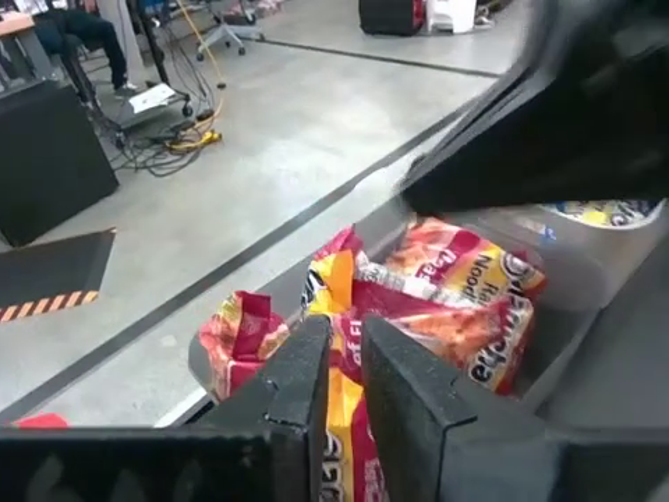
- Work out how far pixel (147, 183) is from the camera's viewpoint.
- It's roughly 2.34m from the lens.
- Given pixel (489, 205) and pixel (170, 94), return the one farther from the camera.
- Pixel (170, 94) is further away.
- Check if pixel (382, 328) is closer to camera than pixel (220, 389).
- Yes.
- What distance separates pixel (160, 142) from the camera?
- Around 2.68m.
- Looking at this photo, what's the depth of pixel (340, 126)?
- About 2.58m from the camera.
